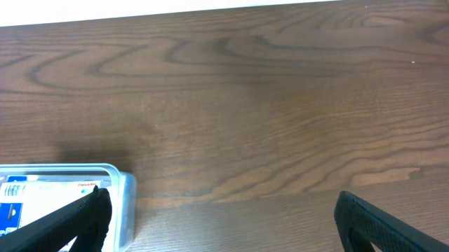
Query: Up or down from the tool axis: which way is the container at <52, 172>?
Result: Down.
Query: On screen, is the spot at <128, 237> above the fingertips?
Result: No.
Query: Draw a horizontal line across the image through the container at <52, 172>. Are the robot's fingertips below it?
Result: Yes.
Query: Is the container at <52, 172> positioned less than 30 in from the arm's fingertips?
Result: Yes.
